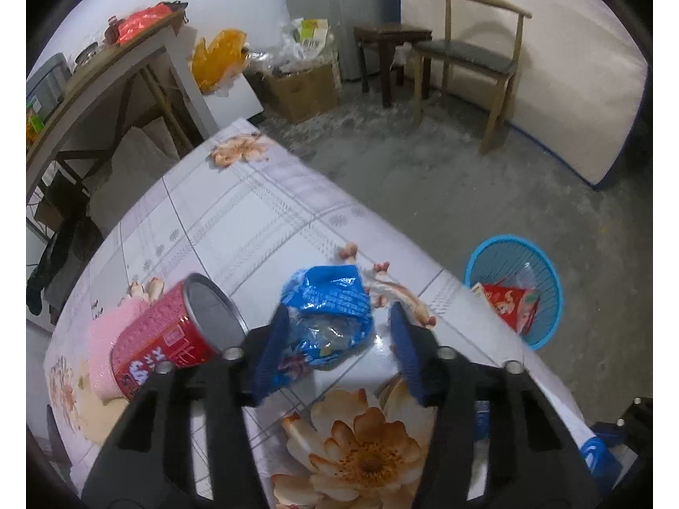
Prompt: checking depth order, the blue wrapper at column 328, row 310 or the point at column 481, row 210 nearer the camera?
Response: The blue wrapper at column 328, row 310.

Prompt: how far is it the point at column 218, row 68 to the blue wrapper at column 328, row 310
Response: Around 149.0 centimeters.

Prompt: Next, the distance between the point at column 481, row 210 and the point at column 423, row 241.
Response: Around 26.0 centimeters.

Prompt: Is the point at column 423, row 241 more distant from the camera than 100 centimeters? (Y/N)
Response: N.

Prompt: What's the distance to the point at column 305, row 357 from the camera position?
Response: Around 11.1 centimeters.

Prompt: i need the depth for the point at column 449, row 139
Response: Around 92.3 centimeters.

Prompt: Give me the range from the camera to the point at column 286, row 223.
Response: Around 18.7 centimeters.

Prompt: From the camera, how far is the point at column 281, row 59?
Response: Around 91.9 centimeters.

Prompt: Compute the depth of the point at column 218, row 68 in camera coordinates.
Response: Around 93.0 centimeters.

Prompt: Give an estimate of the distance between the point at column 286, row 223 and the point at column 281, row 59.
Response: Around 122.8 centimeters.

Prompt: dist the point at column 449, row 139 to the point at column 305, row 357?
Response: Around 110.2 centimeters.

